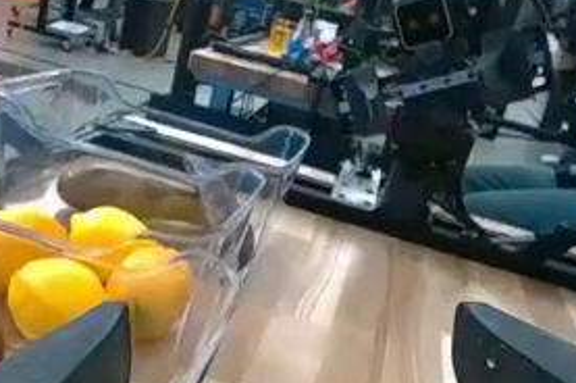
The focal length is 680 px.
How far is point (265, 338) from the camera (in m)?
0.48
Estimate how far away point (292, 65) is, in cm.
187.8
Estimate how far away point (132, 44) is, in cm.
565.6
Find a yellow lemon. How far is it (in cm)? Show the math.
Location: (57, 290)
Edges: (11, 313), (90, 270)
Size in pixels = √((90 - 11)² + (313 - 270)²) = 90 px
True size ≈ 5.2 cm
Depth = focal length × true size / size in pixels = 680 × 5.2 / 90 = 39.3 cm
